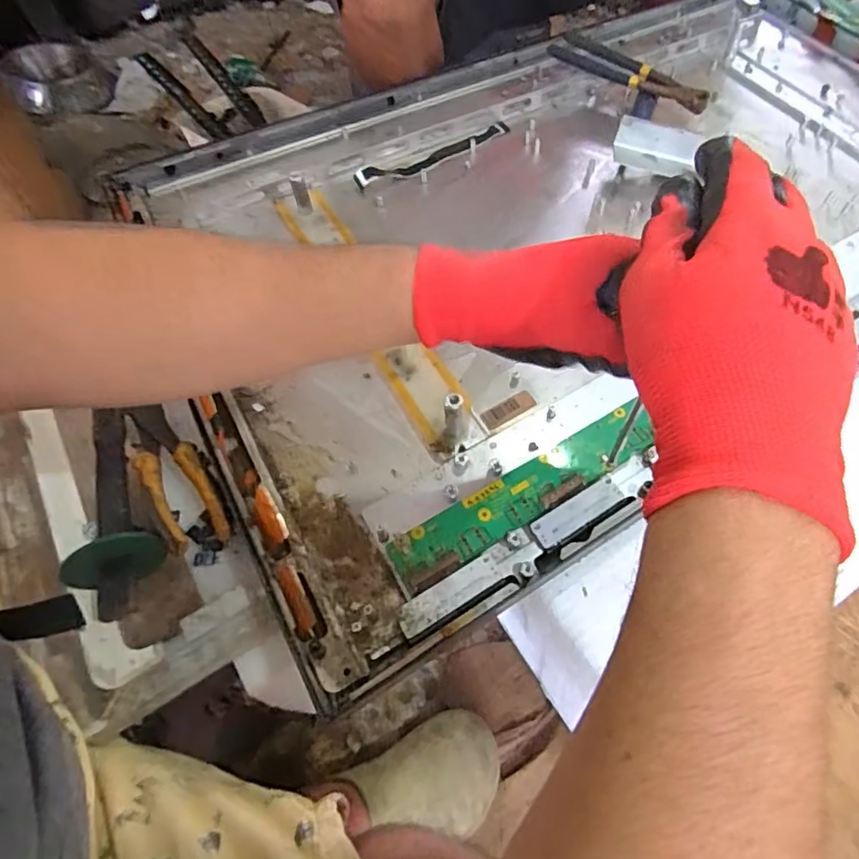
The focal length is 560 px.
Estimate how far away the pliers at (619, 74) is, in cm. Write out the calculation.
Opposite edges: (551, 40), (707, 104)
Physical size parallel to the image plane ≈ 22.9 cm
Size in pixels = √((707 − 551)² + (104 − 40)²) = 169 px
Depth = focal length × physical size ÷ size in pixels = 560 × 22.9 ÷ 169 = 75.9 cm
